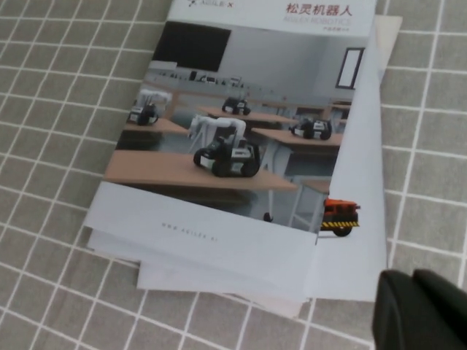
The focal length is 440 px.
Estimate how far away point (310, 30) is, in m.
0.423
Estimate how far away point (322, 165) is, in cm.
37.6
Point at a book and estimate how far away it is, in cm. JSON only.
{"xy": [241, 189], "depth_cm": 39.3}
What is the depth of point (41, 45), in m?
0.591
